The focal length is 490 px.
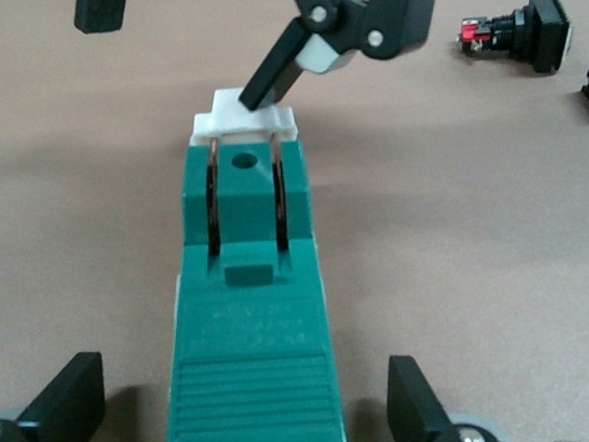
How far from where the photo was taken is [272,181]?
15.5 cm

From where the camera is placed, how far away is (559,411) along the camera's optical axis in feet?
0.50

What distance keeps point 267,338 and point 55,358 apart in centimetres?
7.9

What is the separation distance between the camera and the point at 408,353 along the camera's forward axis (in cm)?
16.5

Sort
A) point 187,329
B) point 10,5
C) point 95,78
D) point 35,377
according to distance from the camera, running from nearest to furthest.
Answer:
point 187,329, point 35,377, point 95,78, point 10,5

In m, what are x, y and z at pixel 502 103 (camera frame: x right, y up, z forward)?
(0.120, 0.068, 0.280)

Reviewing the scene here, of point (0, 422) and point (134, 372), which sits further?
point (134, 372)

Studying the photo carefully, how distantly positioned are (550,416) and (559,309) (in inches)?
1.70

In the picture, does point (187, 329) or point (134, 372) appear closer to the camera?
point (187, 329)

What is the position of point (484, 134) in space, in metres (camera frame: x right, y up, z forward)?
(0.100, 0.046, 0.257)

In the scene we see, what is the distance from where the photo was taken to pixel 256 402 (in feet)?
0.40

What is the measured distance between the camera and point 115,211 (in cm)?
21.2

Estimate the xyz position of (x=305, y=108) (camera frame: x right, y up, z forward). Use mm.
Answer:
(6, 65, 274)

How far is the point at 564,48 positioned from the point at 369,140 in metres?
0.14

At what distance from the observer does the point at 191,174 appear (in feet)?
0.52

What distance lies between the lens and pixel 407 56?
1.054 feet

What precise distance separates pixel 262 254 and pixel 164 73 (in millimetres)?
196

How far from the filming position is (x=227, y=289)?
0.15 meters

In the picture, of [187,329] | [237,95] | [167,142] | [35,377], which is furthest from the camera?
[167,142]

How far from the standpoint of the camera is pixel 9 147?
24.4 centimetres

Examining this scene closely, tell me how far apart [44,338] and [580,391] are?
0.18m

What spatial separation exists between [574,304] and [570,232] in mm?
39

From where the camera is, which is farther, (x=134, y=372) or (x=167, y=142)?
(x=167, y=142)
